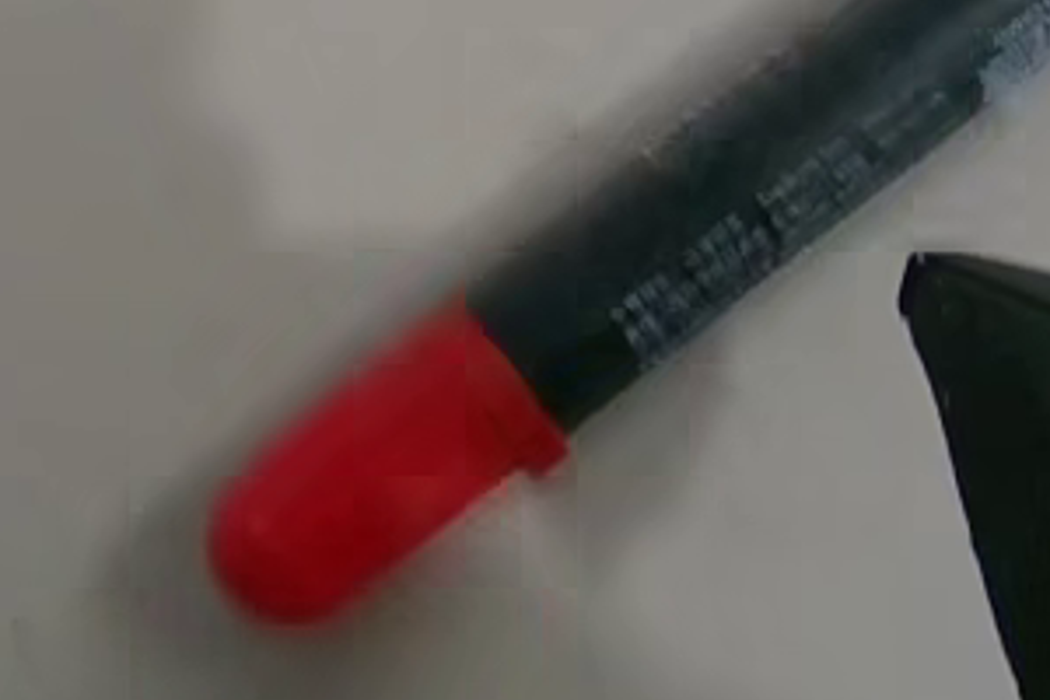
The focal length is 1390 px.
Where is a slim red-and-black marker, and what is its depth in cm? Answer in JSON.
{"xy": [474, 404], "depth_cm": 14.6}
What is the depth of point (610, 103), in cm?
15.8
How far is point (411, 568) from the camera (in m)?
0.150
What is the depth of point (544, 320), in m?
0.146
